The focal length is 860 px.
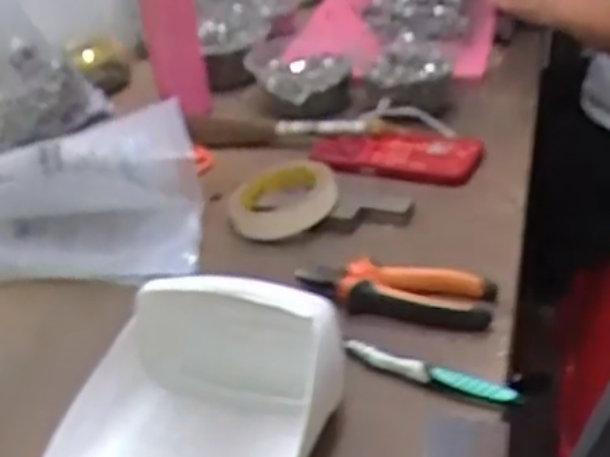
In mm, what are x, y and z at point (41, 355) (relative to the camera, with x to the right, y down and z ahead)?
(-235, 114, 763)

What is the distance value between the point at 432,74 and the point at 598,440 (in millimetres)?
428

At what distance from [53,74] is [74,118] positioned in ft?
0.20

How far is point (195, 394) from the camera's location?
0.60 m

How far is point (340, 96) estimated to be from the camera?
111.4 cm

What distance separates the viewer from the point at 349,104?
3.728ft

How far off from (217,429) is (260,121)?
45.8 centimetres

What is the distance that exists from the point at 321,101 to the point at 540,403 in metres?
0.62

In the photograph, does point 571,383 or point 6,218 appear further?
point 571,383

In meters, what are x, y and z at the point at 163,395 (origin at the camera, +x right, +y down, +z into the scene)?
(-0.098, 0.116, 0.593)

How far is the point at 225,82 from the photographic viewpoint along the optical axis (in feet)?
3.50

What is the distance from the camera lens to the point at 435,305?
2.083 ft

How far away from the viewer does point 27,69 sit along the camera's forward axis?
0.94 meters

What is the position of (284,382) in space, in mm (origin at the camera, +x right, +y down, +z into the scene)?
(-14, 104, 582)

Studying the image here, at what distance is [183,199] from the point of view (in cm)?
77.8

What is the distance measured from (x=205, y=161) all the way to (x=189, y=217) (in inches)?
7.94

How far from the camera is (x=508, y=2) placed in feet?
4.33

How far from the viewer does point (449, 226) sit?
792mm

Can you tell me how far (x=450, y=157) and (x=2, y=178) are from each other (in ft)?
1.42

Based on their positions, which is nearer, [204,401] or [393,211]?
[204,401]

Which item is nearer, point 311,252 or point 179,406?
point 179,406

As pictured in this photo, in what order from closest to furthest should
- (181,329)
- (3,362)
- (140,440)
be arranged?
1. (140,440)
2. (181,329)
3. (3,362)

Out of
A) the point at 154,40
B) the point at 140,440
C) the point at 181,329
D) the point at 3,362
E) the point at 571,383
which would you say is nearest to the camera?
the point at 140,440
